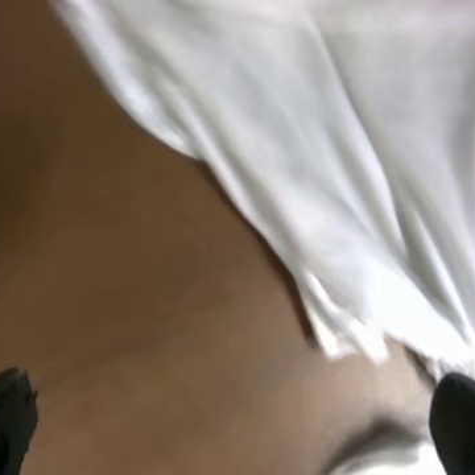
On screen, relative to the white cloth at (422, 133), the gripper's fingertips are lower.
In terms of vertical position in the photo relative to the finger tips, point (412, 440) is further down.
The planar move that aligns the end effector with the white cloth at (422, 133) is 125 mm right and 15 mm up.
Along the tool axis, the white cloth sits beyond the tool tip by 215 mm.
